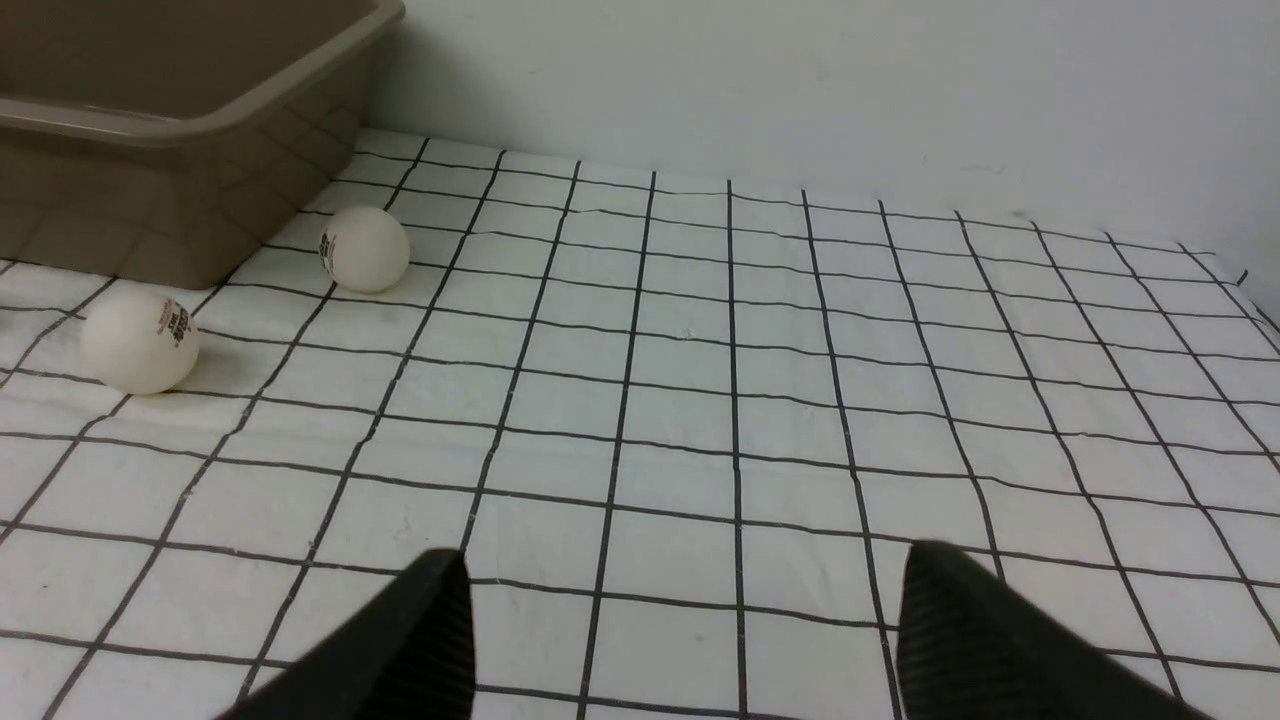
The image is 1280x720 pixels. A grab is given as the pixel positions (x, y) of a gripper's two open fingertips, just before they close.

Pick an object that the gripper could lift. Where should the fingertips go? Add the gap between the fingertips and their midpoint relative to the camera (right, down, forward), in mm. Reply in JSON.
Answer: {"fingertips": [[318, 312], [433, 246]], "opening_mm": 77, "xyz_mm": [-131, -46, 424]}

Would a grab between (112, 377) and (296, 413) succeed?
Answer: No

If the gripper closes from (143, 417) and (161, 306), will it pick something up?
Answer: No

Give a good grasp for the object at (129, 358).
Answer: [[76, 365], [219, 363]]

